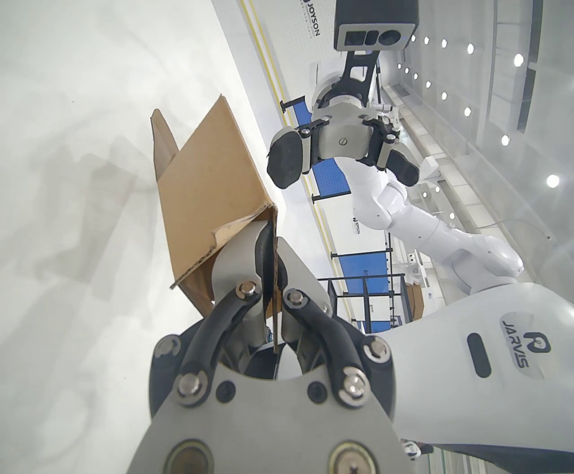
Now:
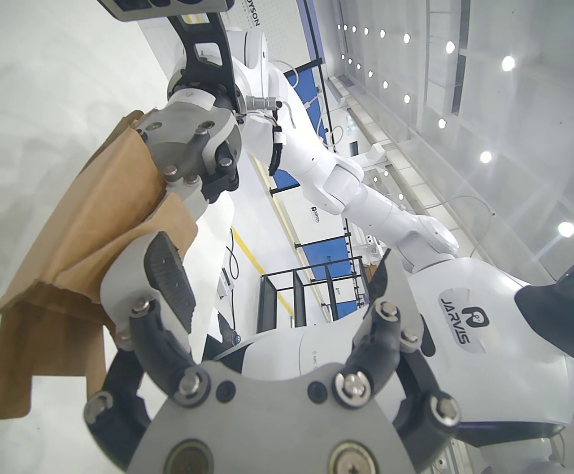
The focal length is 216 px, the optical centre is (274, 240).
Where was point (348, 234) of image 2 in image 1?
[389, 249]
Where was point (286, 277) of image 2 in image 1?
[320, 285]
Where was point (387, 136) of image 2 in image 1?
[442, 149]
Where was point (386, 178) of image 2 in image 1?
[437, 194]
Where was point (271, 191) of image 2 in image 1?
[313, 198]
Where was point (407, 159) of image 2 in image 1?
[463, 176]
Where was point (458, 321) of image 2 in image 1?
[519, 344]
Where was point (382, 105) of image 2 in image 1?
[439, 116]
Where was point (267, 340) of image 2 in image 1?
hidden
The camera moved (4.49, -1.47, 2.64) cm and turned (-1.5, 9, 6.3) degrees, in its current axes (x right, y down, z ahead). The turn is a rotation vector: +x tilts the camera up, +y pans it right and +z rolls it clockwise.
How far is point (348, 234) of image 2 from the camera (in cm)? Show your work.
In image 1: (389, 249)
Lens distortion: small
Corrected for the turn = (389, 249) rotated by (1.5, -9, -6.3) degrees = (349, 233)
Parallax in x = 349 - 348 = 1 px, too small to triangulate
Estimated depth ≈ 393.4 cm
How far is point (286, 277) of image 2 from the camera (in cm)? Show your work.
In image 1: (320, 285)
Lens distortion: small
Corrected for the turn = (320, 285) rotated by (1.5, -9, -6.3) degrees = (290, 275)
Parallax in x = 290 - 286 = 4 px, too small to triangulate
Estimated depth ≈ 303.2 cm
